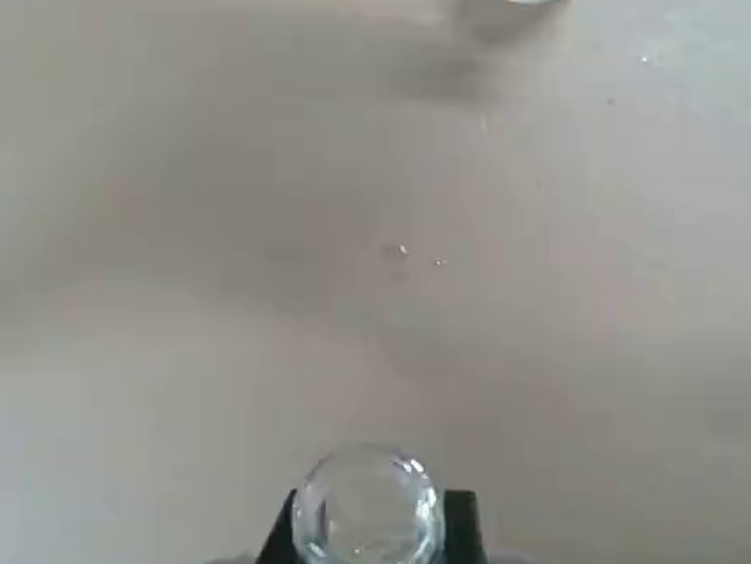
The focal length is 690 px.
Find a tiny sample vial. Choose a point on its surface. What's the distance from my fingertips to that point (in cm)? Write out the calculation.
Where the fingertips would meet: pixel (384, 527), depth ≈ 15.6 cm
Tiny sample vial: pixel (369, 525), depth ≈ 12.8 cm
Forward = object depth − fingertip depth = 12.8 − 15.6 = -2.8 cm
Right of the fingertips ≈ -0.1 cm
Down from the fingertips ≈ -0.9 cm
Total distance = √(forward² + right² + down²) = √((-2.8)² + (-0.1)² + (-0.9)²) = 2.9 cm
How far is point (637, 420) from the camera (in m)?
0.314
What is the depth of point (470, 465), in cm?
31.6
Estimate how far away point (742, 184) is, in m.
0.335
